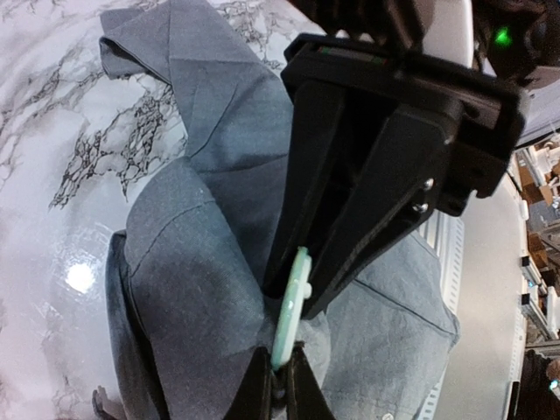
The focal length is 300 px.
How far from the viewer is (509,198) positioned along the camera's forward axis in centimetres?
66.4

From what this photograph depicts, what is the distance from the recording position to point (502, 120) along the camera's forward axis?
77 mm

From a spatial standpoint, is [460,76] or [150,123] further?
[150,123]

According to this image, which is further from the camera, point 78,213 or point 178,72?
point 178,72

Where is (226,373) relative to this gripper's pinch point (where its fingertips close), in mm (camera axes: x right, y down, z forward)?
(-19, 8, 3)

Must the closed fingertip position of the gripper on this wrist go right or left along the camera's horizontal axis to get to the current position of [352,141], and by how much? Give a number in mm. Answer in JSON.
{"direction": "right", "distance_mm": 28}

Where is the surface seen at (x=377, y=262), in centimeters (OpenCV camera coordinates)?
(10.2, 5.8, 29.1)

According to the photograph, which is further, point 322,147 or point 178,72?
point 178,72

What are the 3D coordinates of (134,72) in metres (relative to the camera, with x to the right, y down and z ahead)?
(-0.125, -0.116, 0.222)

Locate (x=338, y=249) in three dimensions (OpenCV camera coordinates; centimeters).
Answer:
(1.9, 1.4, 9.1)

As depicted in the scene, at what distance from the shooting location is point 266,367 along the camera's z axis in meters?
0.08

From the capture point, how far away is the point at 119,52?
0.21 meters

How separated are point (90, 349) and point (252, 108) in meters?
0.22

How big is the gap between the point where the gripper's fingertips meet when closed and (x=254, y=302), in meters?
0.02

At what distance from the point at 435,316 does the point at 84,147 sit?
391mm

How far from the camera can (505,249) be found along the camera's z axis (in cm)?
54.9

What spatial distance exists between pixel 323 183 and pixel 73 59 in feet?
0.80

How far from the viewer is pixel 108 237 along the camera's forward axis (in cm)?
18.2

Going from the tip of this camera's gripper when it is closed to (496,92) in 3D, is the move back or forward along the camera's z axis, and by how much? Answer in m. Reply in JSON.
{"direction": "back", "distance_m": 0.018}

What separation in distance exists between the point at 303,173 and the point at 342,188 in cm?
3.7

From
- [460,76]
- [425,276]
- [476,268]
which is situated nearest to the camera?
[460,76]

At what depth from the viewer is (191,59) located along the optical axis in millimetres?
244

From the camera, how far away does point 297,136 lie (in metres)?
0.10

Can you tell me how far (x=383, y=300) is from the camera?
279 mm

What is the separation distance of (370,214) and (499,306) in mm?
604

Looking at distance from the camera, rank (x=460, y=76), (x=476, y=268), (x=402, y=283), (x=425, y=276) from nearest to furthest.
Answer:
(x=460, y=76) < (x=402, y=283) < (x=425, y=276) < (x=476, y=268)
